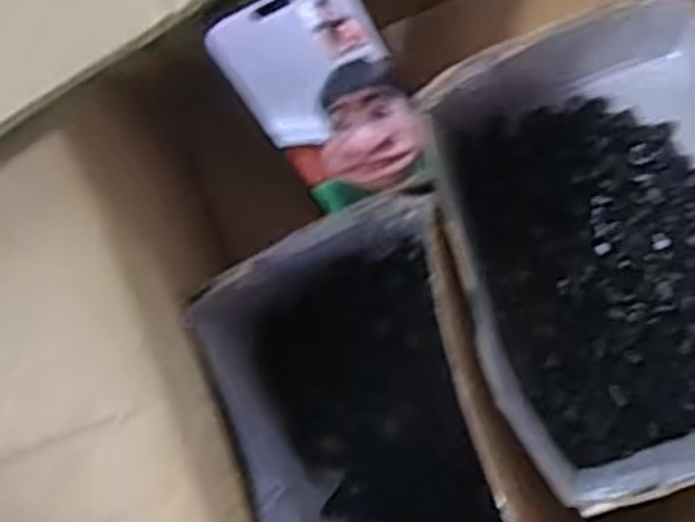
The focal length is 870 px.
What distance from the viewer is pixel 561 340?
441 millimetres

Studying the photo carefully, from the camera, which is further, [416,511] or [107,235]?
[416,511]

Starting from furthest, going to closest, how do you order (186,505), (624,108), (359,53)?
(624,108), (359,53), (186,505)

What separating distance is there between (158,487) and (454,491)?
0.569ft

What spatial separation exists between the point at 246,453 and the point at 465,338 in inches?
4.31

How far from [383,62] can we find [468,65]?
5.0 centimetres

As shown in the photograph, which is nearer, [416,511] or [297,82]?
[297,82]

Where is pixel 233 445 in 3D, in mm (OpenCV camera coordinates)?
(-48, 81, 401)

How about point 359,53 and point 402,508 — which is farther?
point 402,508

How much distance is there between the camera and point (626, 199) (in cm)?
44.5

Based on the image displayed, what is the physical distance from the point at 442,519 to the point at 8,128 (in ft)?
0.946

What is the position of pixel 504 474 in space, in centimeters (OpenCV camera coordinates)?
(6.9, 9.4, 38.2)

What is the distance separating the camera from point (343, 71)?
42.4cm

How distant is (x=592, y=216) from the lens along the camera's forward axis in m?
0.449

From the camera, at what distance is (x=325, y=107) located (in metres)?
0.435

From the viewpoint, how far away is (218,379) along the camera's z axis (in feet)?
1.338

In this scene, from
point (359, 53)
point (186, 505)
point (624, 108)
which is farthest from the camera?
point (624, 108)

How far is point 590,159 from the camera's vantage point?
0.447m

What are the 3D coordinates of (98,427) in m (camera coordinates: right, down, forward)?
(-0.102, 0.069, 0.392)

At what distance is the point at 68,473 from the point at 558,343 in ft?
0.760

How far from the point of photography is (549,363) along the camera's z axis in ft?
1.421

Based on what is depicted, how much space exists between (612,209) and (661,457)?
13.0cm

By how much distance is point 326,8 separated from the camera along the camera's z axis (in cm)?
39.5
